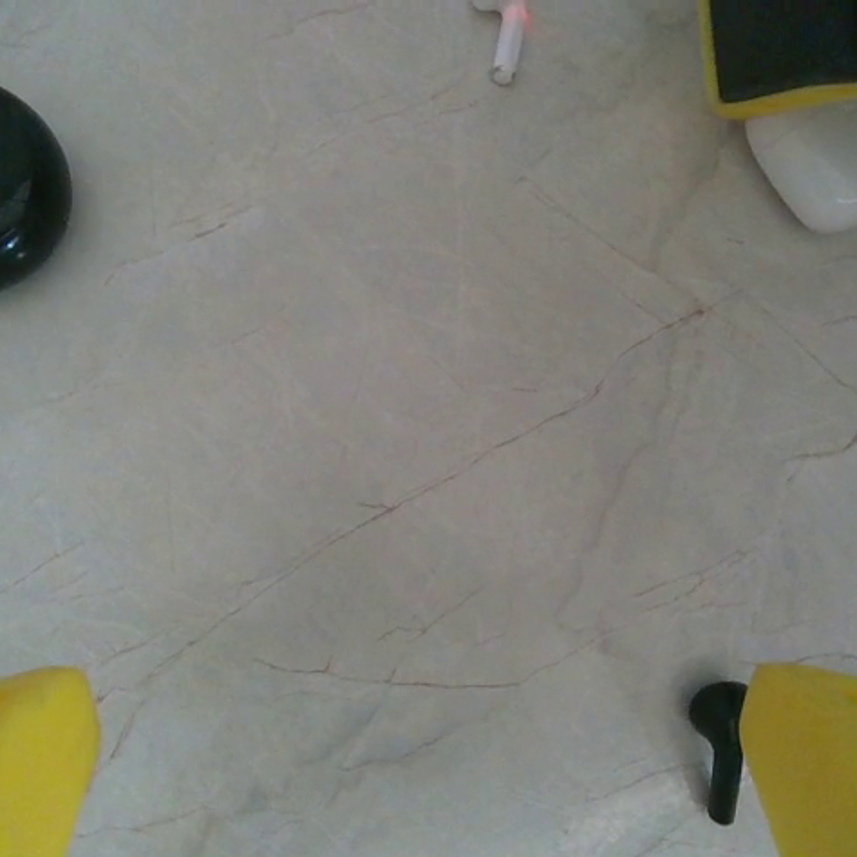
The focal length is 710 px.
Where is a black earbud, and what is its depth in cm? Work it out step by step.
Position in the image: (720, 745)
Edge pixels: (711, 817), (717, 682)
Apparent size = √((717 - 711)² + (817 - 682)²) = 135 px
Physical size ≈ 3.1 cm
Distance = focal length · physical size / apparent size = 710 · 3.1 / 135 = 16.3 cm
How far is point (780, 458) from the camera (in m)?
0.182
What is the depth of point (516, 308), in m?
0.179
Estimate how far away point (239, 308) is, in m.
0.170
